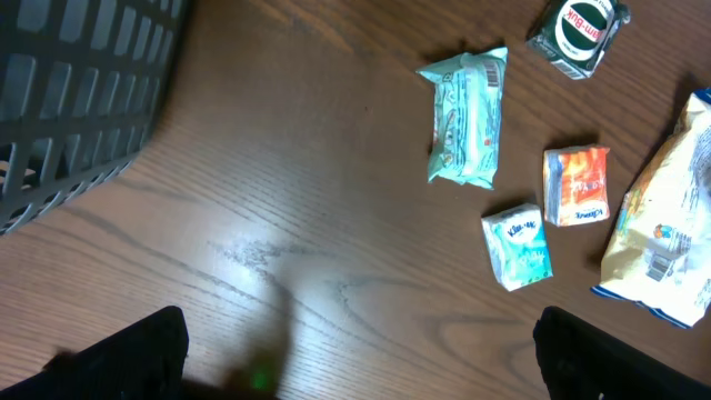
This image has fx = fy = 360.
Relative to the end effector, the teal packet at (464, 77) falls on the right.
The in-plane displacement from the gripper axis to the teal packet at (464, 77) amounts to 8.9 centimeters right and 3.3 centimeters up.
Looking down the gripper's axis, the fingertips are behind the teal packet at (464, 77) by 24.5 centimeters.
